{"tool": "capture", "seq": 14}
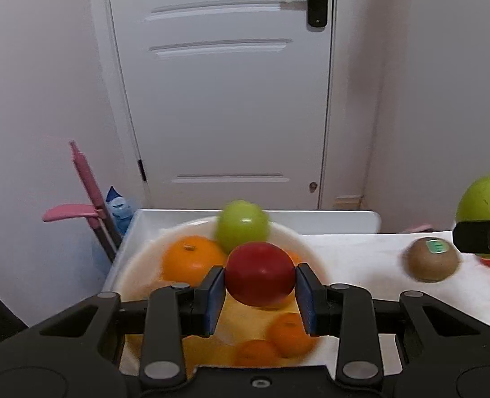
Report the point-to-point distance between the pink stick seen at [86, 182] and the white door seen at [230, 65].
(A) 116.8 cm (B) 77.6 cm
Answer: (B)
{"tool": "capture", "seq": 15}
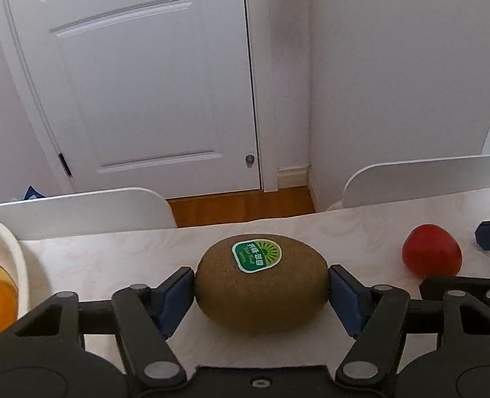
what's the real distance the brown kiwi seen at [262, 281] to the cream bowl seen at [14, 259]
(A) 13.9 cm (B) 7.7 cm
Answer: (A)
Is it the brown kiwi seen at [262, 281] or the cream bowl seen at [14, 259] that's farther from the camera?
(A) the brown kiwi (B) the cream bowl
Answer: (B)
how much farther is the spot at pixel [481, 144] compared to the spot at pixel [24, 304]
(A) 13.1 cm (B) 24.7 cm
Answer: (A)
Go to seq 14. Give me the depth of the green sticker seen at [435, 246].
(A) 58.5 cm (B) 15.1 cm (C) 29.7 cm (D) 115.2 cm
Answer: (C)
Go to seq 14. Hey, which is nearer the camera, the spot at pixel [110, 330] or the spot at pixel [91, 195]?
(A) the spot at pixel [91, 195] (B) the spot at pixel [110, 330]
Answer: (B)
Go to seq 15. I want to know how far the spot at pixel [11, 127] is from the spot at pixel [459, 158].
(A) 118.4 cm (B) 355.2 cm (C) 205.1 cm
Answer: (A)
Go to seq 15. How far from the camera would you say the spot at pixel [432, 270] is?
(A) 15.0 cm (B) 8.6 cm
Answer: (A)
